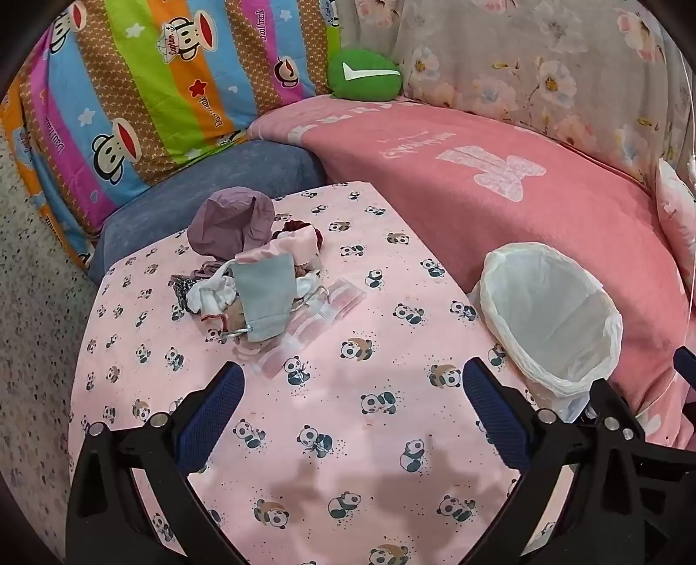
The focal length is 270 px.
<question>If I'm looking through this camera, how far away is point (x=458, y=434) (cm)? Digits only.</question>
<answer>21.7</answer>
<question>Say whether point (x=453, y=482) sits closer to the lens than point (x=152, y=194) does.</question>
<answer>yes</answer>
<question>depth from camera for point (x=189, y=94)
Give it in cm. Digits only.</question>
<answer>61.0</answer>
